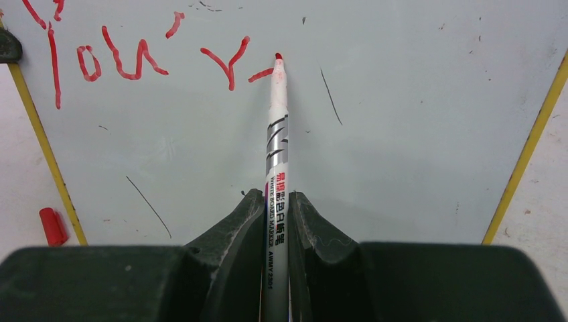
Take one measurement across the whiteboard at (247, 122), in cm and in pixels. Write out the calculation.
Real span ≈ 28.2 cm
Edges: (42, 122), (532, 122)
Span in the image = 532 - 42 = 490 px
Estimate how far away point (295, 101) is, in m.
0.158
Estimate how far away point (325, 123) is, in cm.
16.2
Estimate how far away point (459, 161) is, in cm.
16.9
